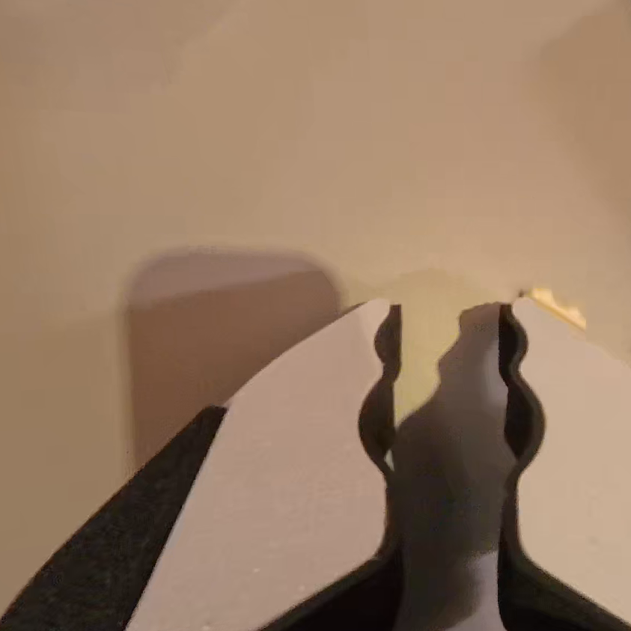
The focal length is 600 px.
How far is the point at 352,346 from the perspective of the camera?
110 mm

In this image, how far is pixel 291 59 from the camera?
155 millimetres

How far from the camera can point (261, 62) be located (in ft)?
0.510

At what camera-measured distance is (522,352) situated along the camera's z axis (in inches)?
4.09

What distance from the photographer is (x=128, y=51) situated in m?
0.159

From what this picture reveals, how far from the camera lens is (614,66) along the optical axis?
145mm

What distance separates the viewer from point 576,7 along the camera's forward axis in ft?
0.485

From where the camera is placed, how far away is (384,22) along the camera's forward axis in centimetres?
15.3
